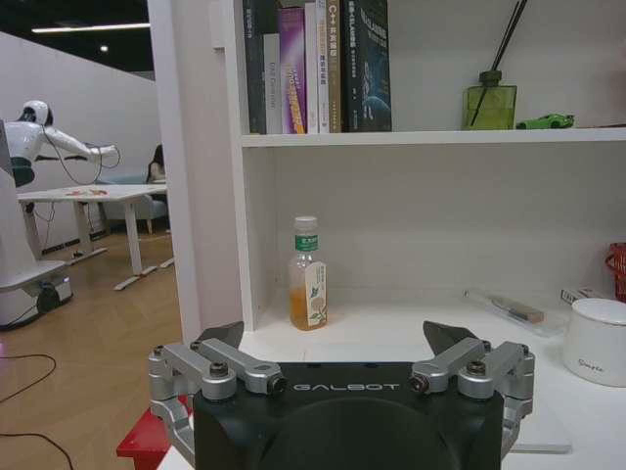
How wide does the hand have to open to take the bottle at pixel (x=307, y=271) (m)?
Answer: 0.067 meters.
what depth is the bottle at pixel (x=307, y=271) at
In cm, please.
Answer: 67.2 centimeters.
